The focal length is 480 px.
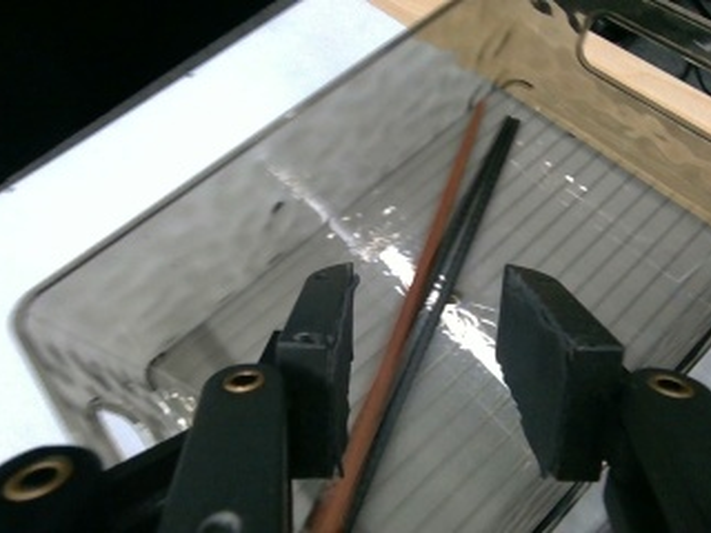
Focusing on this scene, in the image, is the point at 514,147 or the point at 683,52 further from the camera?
the point at 514,147

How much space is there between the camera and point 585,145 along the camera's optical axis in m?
0.247

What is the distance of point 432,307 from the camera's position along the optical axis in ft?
0.713

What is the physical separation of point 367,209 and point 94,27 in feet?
0.753

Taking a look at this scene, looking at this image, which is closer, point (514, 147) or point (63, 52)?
point (514, 147)

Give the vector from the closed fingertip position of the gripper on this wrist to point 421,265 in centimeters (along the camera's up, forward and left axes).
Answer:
(0.7, 11.5, -1.7)

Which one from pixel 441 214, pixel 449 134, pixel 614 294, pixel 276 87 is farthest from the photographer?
pixel 276 87

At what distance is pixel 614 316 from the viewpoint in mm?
205

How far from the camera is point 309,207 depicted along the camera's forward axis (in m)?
0.230

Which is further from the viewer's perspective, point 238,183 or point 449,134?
point 449,134

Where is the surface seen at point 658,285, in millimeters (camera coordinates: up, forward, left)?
(-8, 208, -136)

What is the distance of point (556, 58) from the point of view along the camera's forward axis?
243 mm

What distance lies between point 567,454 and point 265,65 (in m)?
0.297

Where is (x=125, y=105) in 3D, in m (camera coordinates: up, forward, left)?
(0.101, 0.310, 0.144)

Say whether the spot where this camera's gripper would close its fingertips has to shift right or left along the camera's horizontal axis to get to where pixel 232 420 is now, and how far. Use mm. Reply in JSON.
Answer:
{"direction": "left", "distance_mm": 30}

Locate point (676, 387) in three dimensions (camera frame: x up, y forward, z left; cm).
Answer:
(-1.7, 6.4, -4.4)

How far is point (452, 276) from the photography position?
223 mm

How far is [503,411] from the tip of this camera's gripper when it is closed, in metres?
0.109

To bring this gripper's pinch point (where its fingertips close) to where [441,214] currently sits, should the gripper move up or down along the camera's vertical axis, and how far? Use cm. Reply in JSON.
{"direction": "up", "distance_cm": 3.2}

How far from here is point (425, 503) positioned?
184 millimetres

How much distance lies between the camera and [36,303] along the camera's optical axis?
0.161 meters

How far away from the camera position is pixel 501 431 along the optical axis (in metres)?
0.191

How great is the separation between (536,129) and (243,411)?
241mm

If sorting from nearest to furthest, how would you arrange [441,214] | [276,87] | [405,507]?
[405,507]
[441,214]
[276,87]

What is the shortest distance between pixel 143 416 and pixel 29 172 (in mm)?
190

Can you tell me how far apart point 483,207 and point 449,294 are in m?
0.049

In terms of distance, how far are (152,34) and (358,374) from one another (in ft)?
0.932
